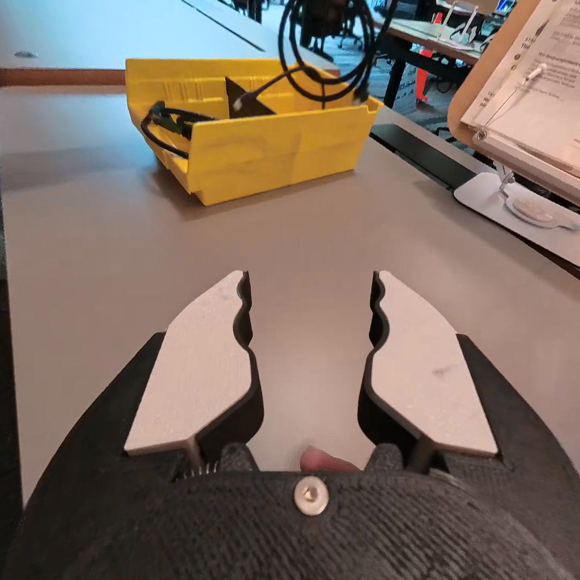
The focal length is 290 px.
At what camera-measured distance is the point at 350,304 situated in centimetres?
29.8

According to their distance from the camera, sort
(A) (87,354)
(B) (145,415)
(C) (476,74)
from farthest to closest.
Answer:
1. (C) (476,74)
2. (A) (87,354)
3. (B) (145,415)

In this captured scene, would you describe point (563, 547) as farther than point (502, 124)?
No

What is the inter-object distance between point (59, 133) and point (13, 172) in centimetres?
11.3

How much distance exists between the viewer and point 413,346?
0.08m

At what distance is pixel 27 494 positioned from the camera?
0.18 meters

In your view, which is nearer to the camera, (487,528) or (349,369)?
(487,528)

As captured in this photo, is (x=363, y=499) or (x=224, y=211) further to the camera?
(x=224, y=211)

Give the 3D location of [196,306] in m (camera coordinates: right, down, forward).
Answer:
(-0.032, 0.006, 0.105)

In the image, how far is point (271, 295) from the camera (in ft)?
0.97

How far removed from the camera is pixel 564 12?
12.54 inches

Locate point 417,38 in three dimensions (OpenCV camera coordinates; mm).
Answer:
(726, -1409, 1601)

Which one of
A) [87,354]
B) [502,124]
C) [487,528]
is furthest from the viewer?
[502,124]

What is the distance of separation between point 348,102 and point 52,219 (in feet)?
1.42

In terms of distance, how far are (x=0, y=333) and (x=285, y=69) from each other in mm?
456

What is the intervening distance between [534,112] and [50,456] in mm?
571

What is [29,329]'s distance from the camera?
0.824 ft

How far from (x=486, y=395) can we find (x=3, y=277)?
1551mm

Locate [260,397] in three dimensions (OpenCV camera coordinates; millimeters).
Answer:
(-7, 29, 79)

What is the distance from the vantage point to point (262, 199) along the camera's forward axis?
40.6 cm

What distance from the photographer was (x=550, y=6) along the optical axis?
1.071ft

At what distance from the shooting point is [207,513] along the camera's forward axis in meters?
0.05

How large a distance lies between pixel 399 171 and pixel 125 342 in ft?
1.60
